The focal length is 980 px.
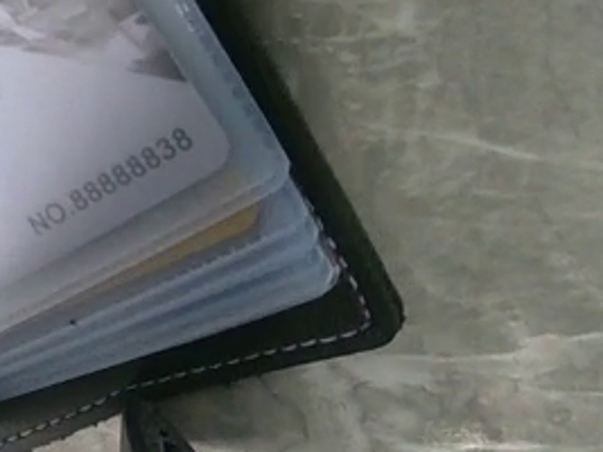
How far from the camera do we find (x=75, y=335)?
0.416 feet

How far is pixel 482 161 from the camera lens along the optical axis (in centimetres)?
12.8

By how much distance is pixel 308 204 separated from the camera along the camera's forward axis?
121 millimetres

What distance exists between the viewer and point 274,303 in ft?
0.41

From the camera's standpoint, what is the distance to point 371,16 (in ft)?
0.40

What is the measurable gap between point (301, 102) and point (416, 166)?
16mm

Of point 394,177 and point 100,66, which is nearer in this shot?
point 100,66

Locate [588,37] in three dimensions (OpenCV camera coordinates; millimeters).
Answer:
(31, -21, 121)

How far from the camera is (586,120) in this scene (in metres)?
0.12

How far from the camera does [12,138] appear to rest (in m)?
0.11

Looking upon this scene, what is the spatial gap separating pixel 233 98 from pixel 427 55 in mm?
28

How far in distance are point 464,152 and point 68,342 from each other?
0.06m

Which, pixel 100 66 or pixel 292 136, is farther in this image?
pixel 292 136

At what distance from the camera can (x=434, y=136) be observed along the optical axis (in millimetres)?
127

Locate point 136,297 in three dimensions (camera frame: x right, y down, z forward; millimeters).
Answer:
(-21, 9, 122)

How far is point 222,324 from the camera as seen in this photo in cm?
12.7

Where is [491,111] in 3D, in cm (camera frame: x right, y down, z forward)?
(2.2, -1.3, 12.5)

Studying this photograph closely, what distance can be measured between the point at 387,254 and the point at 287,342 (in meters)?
0.02

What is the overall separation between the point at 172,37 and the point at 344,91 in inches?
1.15

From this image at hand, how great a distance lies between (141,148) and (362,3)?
3.3 centimetres
